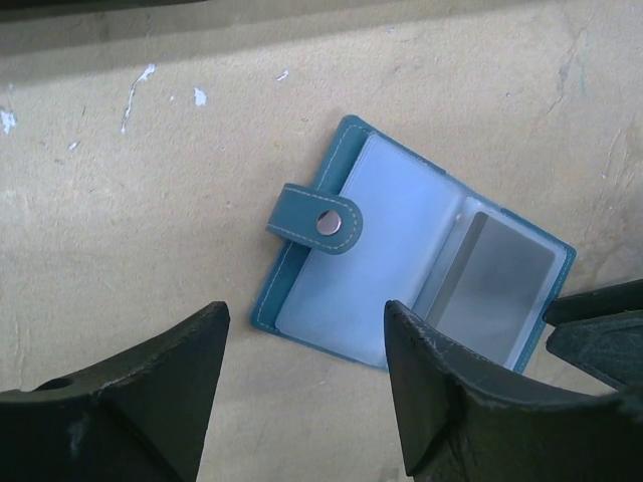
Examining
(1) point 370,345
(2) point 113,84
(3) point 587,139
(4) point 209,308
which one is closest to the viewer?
(4) point 209,308

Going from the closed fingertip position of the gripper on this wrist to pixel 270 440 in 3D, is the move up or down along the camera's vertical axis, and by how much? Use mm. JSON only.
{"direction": "down", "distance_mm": 73}

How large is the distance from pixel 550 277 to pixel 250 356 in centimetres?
16.2

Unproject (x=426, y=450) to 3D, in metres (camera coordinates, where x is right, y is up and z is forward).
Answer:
(0.023, -0.047, 0.088)

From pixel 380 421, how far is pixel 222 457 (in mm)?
82

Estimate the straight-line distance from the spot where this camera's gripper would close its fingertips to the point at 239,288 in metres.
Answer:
0.044

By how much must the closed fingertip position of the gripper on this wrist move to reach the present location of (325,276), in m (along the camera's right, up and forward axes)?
(0.007, 0.011, 0.027)

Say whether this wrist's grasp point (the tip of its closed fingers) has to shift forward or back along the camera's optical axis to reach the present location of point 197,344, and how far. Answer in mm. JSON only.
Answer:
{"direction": "back", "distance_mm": 39}

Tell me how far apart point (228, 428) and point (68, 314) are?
8.8cm

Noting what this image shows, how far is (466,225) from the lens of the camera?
0.194 m

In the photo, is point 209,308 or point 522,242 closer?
point 209,308

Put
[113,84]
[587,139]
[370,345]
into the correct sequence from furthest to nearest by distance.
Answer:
[587,139] > [370,345] > [113,84]

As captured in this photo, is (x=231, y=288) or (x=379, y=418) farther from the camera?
(x=379, y=418)

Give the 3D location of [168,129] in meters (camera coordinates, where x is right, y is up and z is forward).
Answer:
(-0.066, 0.048, 0.162)

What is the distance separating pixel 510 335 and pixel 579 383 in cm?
7.9

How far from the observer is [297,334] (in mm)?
176

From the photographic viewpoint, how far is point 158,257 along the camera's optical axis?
168 mm

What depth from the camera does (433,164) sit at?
185 millimetres

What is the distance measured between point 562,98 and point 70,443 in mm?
250

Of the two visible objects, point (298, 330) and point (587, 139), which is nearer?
point (298, 330)

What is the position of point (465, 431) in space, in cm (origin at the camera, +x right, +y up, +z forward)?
(2.3, -3.1, 6.5)

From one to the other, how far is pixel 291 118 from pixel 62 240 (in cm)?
10.8

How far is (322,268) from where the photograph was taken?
6.84 inches

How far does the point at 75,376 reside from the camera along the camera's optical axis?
7.9 cm

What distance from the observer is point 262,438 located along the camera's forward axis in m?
0.193

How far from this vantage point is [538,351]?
0.754 feet

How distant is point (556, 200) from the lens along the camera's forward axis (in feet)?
0.715
